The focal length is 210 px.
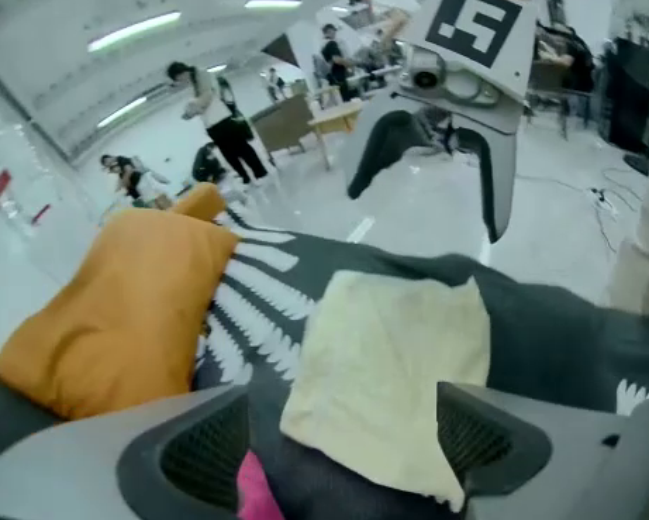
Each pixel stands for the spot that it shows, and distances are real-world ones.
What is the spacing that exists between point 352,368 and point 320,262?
233mm

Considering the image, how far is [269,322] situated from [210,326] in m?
0.149

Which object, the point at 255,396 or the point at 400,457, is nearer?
the point at 400,457

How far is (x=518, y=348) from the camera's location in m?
0.168

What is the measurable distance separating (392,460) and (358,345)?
12.3 cm

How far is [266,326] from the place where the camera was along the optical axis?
0.330 m

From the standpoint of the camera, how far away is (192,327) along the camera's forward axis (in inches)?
13.11

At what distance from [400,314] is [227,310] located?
1.085 ft

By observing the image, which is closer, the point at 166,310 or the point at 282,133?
the point at 166,310

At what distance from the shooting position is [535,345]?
16.0 centimetres

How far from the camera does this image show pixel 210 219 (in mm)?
662

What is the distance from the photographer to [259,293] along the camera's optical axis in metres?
0.401

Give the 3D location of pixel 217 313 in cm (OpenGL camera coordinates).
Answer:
(-21.9, -10.4, -40.5)

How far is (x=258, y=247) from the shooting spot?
0.547m

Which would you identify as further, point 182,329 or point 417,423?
point 182,329

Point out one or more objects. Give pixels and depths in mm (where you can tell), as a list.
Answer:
- shorts (389,362): 203 mm
- orange cushion (123,314)
- rug (558,347)

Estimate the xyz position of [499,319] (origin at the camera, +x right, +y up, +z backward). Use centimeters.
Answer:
(21.2, -6.8, -20.4)

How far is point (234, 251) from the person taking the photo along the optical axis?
0.576 m
